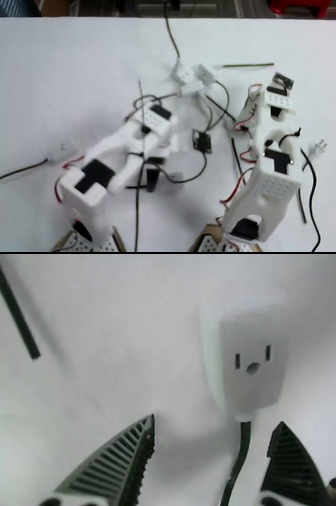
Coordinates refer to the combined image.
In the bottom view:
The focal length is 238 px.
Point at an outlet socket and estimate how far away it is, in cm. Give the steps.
Pixel: (252, 364)
Endpoints: (204, 361), (286, 353)
Size in the image = sqrt((286 - 204)^2 + (361 - 353)^2) = 82 px
Physical size ≈ 4.0 cm
Depth = focal length * physical size / size in the image = 238 * 4.0 / 82 = 11.6 cm
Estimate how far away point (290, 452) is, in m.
0.098
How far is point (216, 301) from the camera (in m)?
0.103
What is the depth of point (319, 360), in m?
0.131
